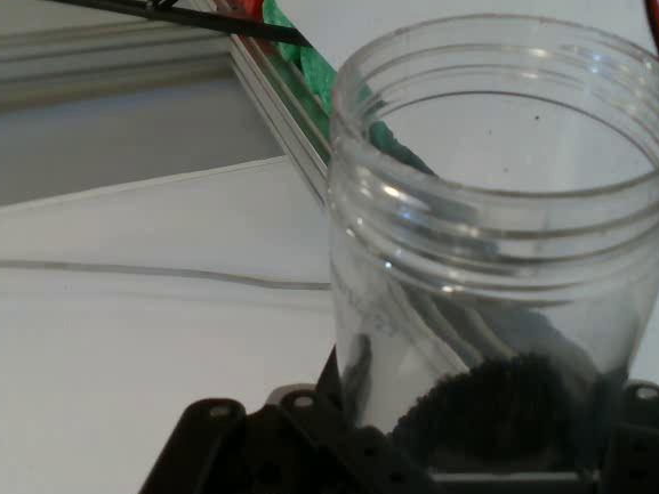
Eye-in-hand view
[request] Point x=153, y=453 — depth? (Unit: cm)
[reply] Looks like 54 centimeters.
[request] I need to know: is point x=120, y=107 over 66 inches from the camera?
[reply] No
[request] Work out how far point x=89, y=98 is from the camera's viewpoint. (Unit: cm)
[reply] Somewhere near 96 centimeters.
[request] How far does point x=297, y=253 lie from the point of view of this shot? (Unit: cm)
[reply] 72 centimeters, roughly.
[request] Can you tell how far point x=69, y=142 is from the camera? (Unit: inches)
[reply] Around 35 inches.
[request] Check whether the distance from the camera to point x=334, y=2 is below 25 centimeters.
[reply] No
